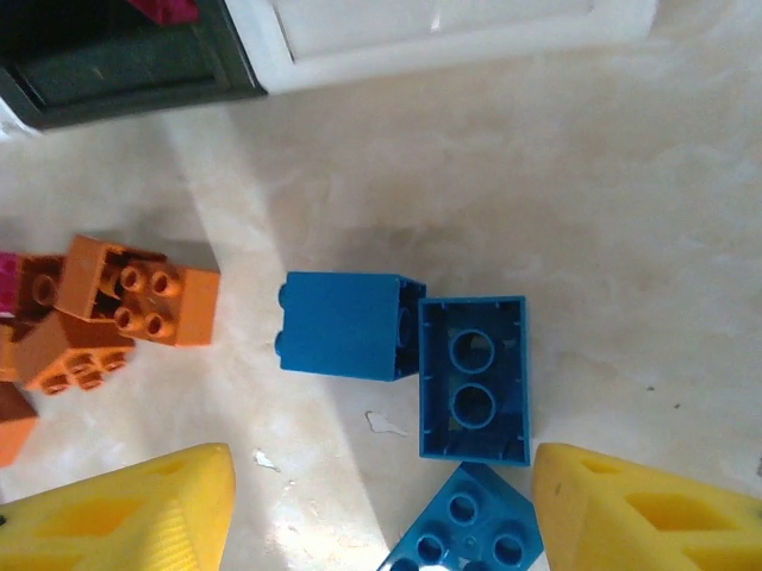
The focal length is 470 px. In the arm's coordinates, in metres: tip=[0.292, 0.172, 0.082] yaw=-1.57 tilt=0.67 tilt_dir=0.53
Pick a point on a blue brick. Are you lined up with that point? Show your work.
Blue brick: pixel (474, 338)
Spot straight below the gripper: (446, 426)
Error right in the image ~ 0.008 m
Error up in the image ~ 0.026 m
Image right, in the arm's axes = (cos(yaw), sin(yaw)) = (cos(-1.57), sin(-1.57)) = (0.001, -1.000)
Image up, in the arm's axes = (-sin(yaw), cos(yaw)) = (1.000, 0.001)
Move = error right * image right + error up * image up = 0.008 * (0.001, -1.000) + 0.026 * (1.000, 0.001) = (0.026, -0.008) m
Target = tip + move = (0.292, 0.172) + (0.026, -0.008) = (0.318, 0.164) m
Distance to move = sqrt(0.026**2 + (-0.008)**2) = 0.027 m
Lined up (within 0.02 m)? 0.027 >= 0.02, so no
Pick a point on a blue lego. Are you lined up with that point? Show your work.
Blue lego: pixel (350, 324)
Spot straight below the gripper: (446, 426)
Error right in the image ~ -0.026 m
Error up in the image ~ 0.030 m
Image right, in the arm's axes = (cos(yaw), sin(yaw)) = (cos(-1.57), sin(-1.57)) = (0.001, -1.000)
Image up, in the arm's axes = (-sin(yaw), cos(yaw)) = (1.000, 0.001)
Move = error right * image right + error up * image up = -0.026 * (0.001, -1.000) + 0.030 * (1.000, 0.001) = (0.030, 0.026) m
Target = tip + move = (0.292, 0.172) + (0.030, 0.026) = (0.322, 0.198) m
Distance to move = sqrt(0.030**2 + 0.026**2) = 0.040 m
Lined up (within 0.02 m)? 0.040 >= 0.02, so no
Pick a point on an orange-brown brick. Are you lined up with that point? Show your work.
Orange-brown brick: pixel (168, 306)
Spot straight below the gripper: (446, 426)
Error right in the image ~ -0.109 m
Error up in the image ~ 0.039 m
Image right, in the arm's axes = (cos(yaw), sin(yaw)) = (cos(-1.57), sin(-1.57)) = (0.001, -1.000)
Image up, in the arm's axes = (-sin(yaw), cos(yaw)) = (1.000, 0.001)
Move = error right * image right + error up * image up = -0.109 * (0.001, -1.000) + 0.039 * (1.000, 0.001) = (0.039, 0.109) m
Target = tip + move = (0.292, 0.172) + (0.039, 0.109) = (0.331, 0.281) m
Distance to move = sqrt(0.039**2 + 0.109**2) = 0.116 m
Lined up (within 0.02 m)? 0.116 >= 0.02, so no
